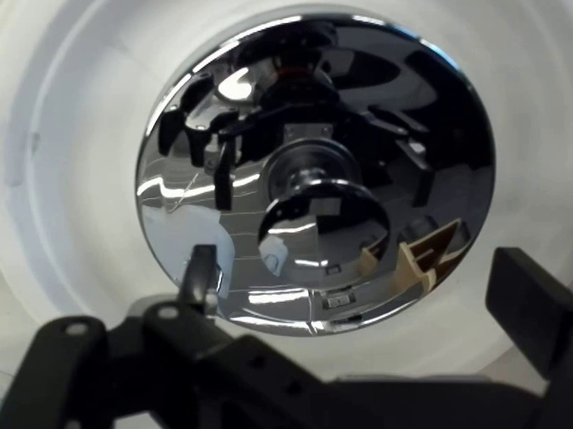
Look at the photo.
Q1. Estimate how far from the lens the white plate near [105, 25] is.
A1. 6.1 in

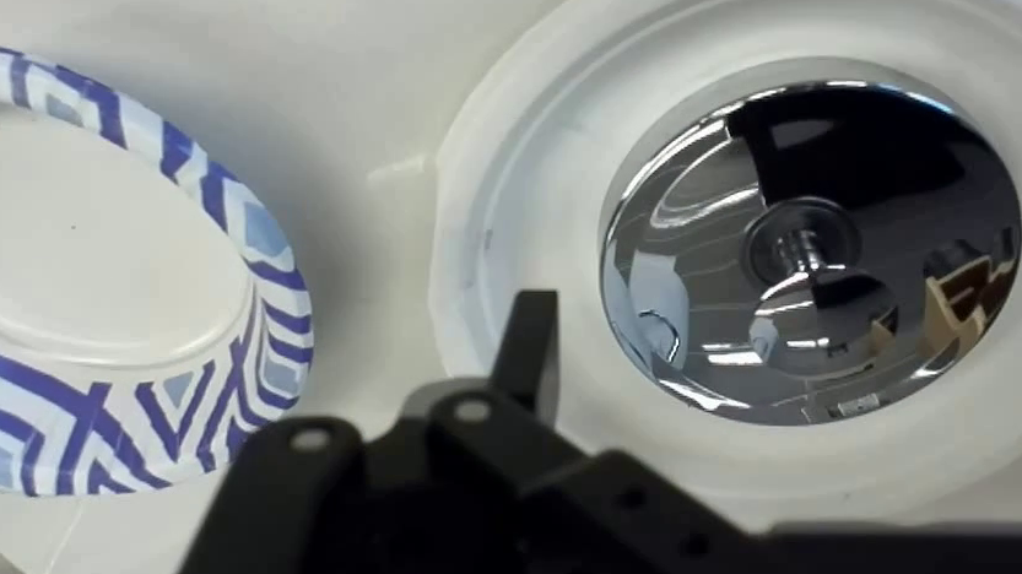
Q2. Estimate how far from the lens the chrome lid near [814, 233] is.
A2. 11.0 in

